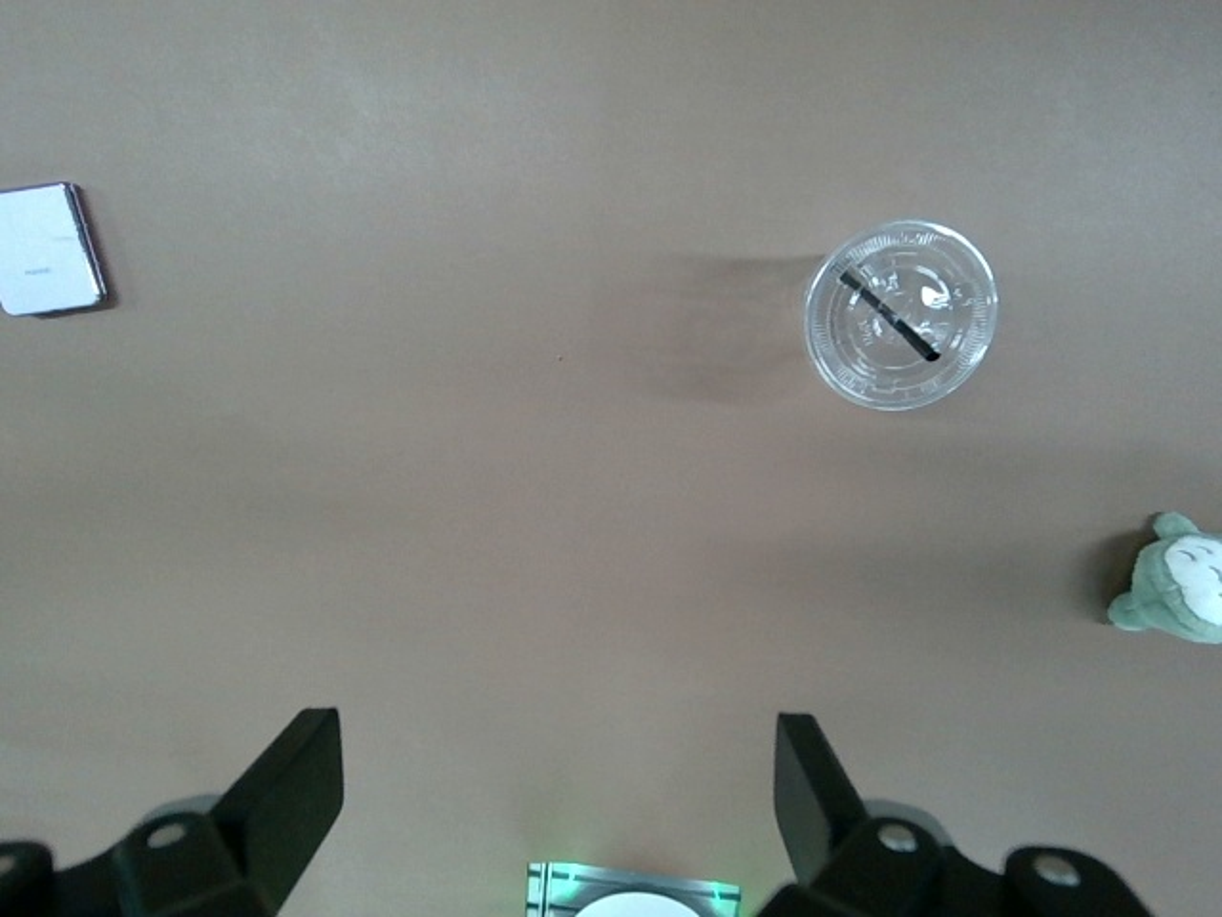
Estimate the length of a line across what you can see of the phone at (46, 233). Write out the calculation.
Real size ~ 8.9 cm
Edge pixels: (41, 186), (56, 313)
Size in the image = sqrt((56 - 41)**2 + (313 - 186)**2) = 128 px
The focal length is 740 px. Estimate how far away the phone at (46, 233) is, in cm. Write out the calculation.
Depth = focal length * real size / size in the image = 740 * 8.9 / 128 = 51.5 cm
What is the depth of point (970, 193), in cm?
49.4
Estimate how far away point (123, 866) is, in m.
0.100
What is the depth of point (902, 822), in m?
0.107
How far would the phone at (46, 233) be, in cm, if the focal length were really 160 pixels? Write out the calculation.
Depth = focal length * real size / size in the image = 160 * 8.9 / 128 = 11.1 cm
